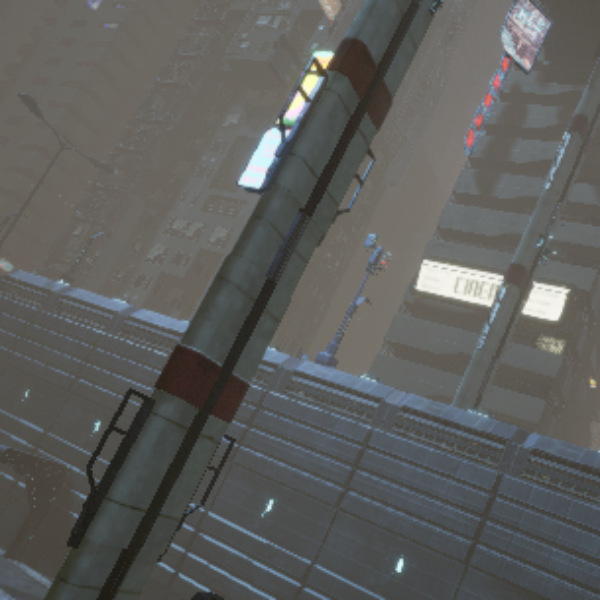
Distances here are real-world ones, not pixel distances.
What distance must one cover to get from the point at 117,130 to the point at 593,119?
6616 cm

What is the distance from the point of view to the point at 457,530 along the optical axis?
72.2 ft

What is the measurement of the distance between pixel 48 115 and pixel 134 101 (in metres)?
10.8

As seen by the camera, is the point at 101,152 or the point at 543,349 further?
the point at 101,152

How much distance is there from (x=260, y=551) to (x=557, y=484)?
41.2ft

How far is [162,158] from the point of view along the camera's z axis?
218ft

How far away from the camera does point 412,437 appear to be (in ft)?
84.0

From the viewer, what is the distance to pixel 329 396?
28.4m

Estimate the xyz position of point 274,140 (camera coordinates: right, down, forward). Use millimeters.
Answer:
(-481, -4127, 18152)

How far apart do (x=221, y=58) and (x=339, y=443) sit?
52.6 m

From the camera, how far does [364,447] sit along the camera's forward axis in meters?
26.0

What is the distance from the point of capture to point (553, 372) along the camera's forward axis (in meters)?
34.7

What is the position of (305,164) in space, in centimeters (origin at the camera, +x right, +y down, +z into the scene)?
(31, -322, 1640)

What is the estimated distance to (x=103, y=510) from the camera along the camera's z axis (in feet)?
45.5

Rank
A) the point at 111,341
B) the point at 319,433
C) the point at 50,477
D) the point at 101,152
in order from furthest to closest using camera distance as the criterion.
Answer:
the point at 101,152 > the point at 111,341 > the point at 50,477 > the point at 319,433

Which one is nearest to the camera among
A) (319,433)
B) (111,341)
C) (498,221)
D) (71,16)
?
(319,433)

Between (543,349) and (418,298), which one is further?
(418,298)

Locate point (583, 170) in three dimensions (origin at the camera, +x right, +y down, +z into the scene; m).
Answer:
(19.19, -8.76, 41.27)

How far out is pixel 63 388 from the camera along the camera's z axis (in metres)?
36.8

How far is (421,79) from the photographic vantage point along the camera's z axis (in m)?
67.5

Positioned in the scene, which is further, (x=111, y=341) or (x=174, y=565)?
(x=111, y=341)

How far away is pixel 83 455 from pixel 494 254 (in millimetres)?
26924

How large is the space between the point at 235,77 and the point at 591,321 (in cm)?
4415
